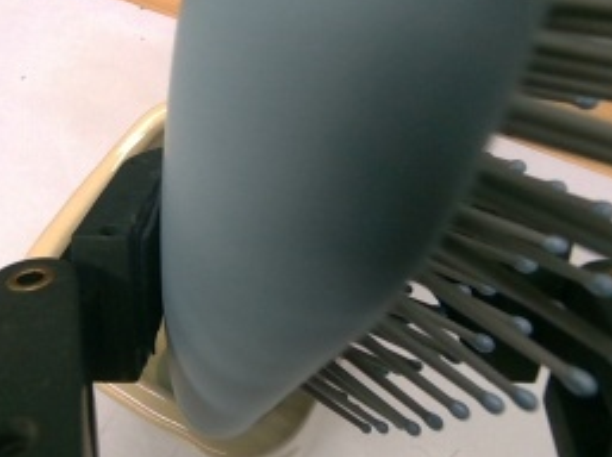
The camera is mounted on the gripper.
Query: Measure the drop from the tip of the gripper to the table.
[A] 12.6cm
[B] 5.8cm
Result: A
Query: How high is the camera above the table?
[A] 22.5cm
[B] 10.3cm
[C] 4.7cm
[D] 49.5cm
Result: A
